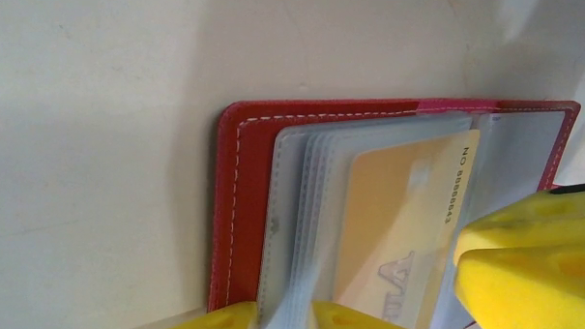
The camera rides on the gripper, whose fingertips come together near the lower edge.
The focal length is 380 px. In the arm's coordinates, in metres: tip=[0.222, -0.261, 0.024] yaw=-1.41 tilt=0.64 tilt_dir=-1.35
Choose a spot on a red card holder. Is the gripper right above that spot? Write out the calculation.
Red card holder: pixel (250, 125)
Where the gripper would land: (282, 319)
Error right in the image ~ -0.004 m
Error up in the image ~ 0.049 m
Image right, in the arm's axes = (cos(yaw), sin(yaw)) = (cos(-1.41), sin(-1.41)) = (0.160, -0.987)
Image up, in the arm's axes = (-sin(yaw), cos(yaw)) = (0.987, 0.160)
Move = error right * image right + error up * image up = -0.004 * (0.160, -0.987) + 0.049 * (0.987, 0.160) = (0.048, 0.012) m
New position = tip + move = (0.222, -0.261) + (0.048, 0.012) = (0.270, -0.249) m
Length of the move = sqrt(0.048**2 + 0.012**2) = 0.049 m
Lined up (within 0.02 m)? 0.049 >= 0.02, so no
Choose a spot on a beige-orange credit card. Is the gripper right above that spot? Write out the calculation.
Beige-orange credit card: pixel (405, 191)
Where the gripper would land: (282, 319)
Error right in the image ~ 0.041 m
Error up in the image ~ 0.024 m
Image right, in the arm's axes = (cos(yaw), sin(yaw)) = (cos(-1.41), sin(-1.41)) = (0.160, -0.987)
Image up, in the arm's axes = (-sin(yaw), cos(yaw)) = (0.987, 0.160)
Move = error right * image right + error up * image up = 0.041 * (0.160, -0.987) + 0.024 * (0.987, 0.160) = (0.030, -0.037) m
New position = tip + move = (0.222, -0.261) + (0.030, -0.037) = (0.252, -0.298) m
Length of the move = sqrt(0.030**2 + (-0.037)**2) = 0.048 m
Lined up (within 0.02 m)? 0.048 >= 0.02, so no
